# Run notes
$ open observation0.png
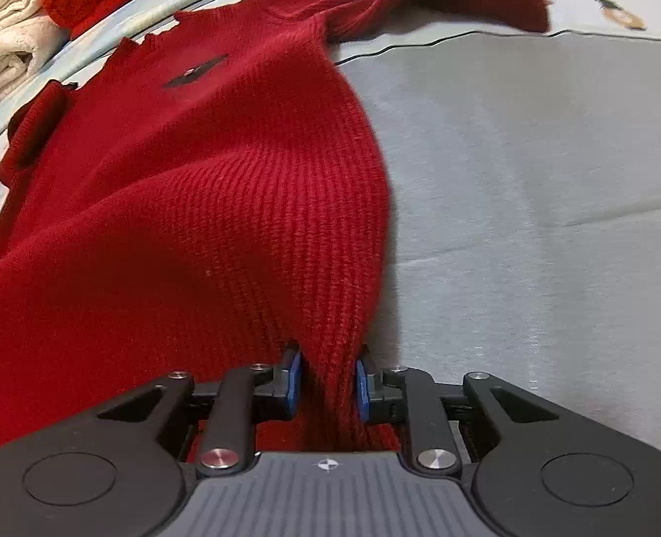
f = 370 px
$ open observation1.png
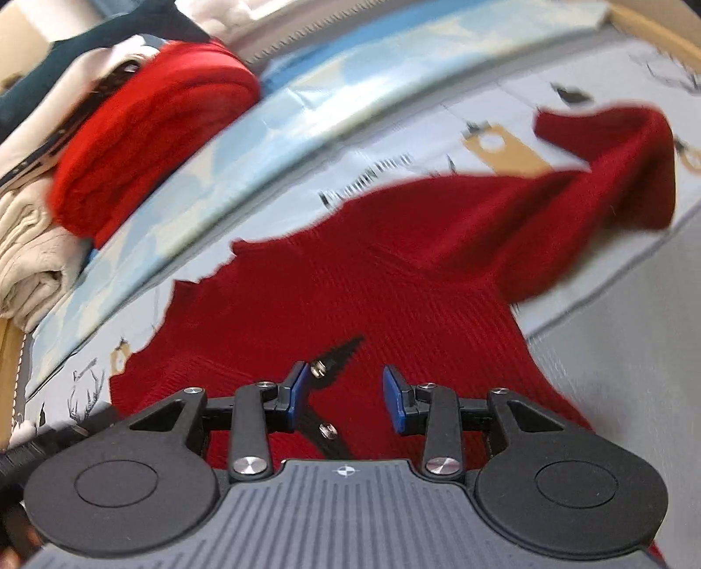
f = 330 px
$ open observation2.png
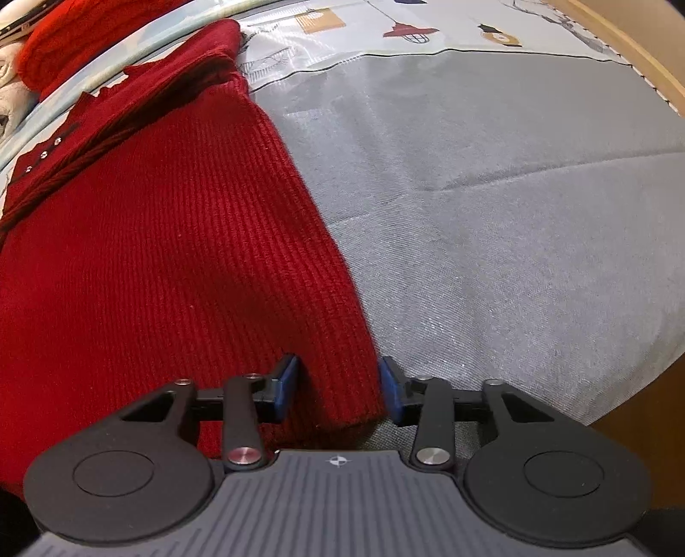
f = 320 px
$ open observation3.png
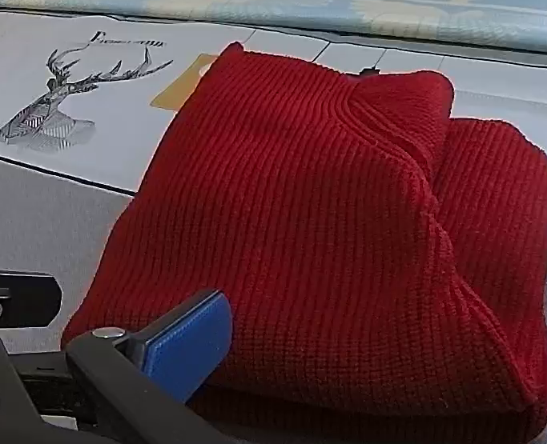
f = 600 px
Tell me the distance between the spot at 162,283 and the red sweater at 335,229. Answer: 94 mm
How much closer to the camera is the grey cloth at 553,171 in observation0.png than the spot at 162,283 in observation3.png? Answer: 108 mm
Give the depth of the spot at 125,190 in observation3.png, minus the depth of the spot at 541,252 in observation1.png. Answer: 269 mm
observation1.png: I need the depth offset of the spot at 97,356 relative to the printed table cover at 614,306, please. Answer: 266 mm
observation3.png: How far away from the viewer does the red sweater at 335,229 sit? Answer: 300 mm
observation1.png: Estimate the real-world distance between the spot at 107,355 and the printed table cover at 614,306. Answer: 688 mm
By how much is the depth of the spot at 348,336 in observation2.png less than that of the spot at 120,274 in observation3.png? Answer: 184 mm
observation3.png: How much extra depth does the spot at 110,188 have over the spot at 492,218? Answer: 177 mm
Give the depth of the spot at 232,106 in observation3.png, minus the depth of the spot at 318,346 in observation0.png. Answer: 261 mm
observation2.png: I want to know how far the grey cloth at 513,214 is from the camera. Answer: 193 mm
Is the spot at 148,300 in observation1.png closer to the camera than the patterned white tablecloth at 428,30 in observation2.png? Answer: no
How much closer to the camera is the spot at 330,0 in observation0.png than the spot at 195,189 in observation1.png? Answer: 240 mm
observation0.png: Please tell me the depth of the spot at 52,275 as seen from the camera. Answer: 210 mm
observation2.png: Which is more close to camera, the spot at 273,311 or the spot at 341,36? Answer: the spot at 273,311
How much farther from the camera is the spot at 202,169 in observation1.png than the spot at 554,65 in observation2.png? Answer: 301 mm
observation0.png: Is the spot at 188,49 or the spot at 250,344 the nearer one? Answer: the spot at 250,344
